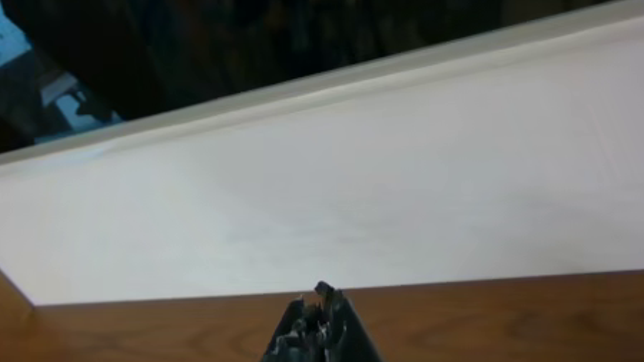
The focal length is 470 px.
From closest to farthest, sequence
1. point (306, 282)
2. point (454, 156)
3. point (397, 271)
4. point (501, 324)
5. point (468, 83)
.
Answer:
point (468, 83) → point (454, 156) → point (501, 324) → point (397, 271) → point (306, 282)

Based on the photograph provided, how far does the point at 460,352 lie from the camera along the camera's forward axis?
659mm

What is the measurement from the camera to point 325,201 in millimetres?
700

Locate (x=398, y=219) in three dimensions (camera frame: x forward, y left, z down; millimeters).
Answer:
(693, -112, 56)

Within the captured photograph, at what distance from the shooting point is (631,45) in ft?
1.622

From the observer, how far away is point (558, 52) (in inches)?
20.28

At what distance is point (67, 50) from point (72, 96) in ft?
0.257

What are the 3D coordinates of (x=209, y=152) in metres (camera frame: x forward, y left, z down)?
(0.690, 0.169, -0.043)

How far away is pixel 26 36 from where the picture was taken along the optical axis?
2.415ft

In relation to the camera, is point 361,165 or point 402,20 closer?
point 361,165

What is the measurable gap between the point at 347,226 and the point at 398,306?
0.519 ft

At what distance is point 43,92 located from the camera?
783mm

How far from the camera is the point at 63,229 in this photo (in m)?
0.875

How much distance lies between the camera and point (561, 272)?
0.693 metres

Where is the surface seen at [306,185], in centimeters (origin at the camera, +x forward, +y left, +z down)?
(68.8, 2.3, 0.6)

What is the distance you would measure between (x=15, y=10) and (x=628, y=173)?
0.925m

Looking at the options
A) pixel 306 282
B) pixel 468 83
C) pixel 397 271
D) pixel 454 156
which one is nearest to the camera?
pixel 468 83

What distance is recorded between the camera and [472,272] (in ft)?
2.385

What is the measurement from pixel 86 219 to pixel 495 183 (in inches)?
27.72

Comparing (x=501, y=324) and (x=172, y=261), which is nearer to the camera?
(x=501, y=324)

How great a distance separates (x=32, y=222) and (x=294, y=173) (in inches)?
22.46

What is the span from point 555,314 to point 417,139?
31.5cm

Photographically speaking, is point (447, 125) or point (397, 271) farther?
point (397, 271)
